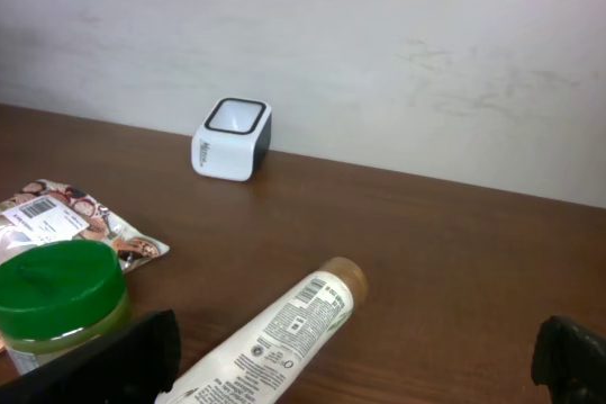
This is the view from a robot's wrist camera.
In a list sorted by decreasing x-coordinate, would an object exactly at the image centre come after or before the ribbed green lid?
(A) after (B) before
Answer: B
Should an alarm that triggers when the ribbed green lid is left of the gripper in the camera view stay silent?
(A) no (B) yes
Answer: A
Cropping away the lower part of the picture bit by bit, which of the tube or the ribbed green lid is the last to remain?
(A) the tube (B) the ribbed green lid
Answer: B
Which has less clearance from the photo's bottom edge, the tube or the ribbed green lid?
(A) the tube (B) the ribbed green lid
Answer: A
